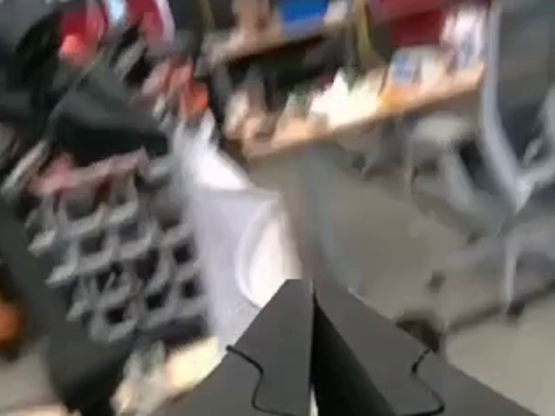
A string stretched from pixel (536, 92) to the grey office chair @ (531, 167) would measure 25 cm.
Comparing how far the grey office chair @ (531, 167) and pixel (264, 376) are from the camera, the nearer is pixel (264, 376).
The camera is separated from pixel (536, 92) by 191 cm.
